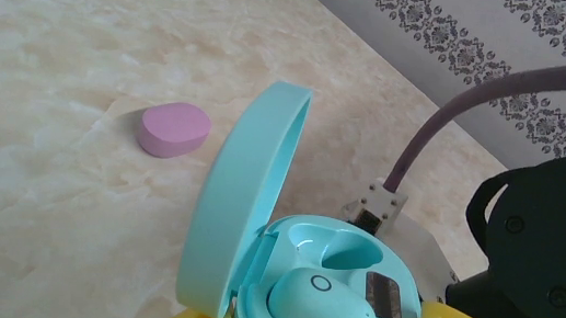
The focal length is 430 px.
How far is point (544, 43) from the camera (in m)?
0.681
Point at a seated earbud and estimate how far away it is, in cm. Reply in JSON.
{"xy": [316, 307], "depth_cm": 7.7}
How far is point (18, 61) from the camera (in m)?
0.336
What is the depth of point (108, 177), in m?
0.312
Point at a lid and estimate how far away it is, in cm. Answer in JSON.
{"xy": [246, 178], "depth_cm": 7.1}
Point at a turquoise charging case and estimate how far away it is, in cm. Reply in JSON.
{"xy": [237, 254], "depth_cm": 7.1}
